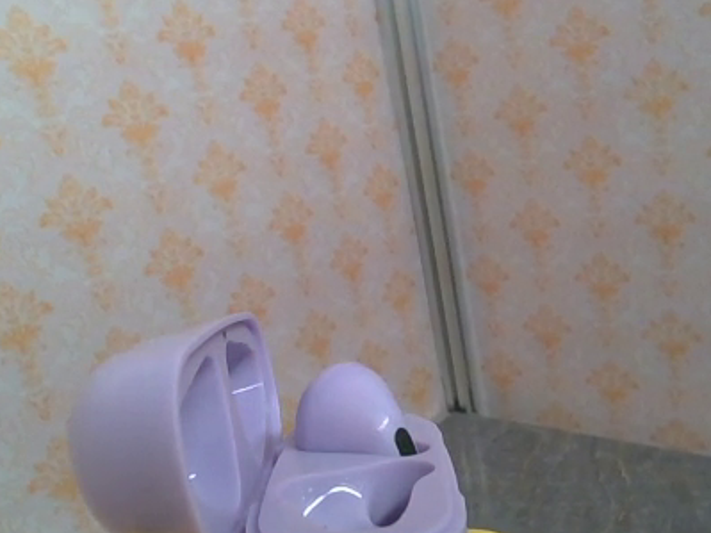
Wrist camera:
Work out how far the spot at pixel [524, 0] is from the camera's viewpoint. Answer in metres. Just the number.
0.715

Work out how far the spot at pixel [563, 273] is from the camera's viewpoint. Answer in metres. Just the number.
0.774

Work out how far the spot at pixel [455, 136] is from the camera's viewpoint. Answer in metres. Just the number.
0.813

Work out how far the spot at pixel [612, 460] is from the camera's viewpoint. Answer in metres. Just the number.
0.683

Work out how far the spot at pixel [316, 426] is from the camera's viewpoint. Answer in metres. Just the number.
0.080

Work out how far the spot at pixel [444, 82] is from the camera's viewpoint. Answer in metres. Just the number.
0.802

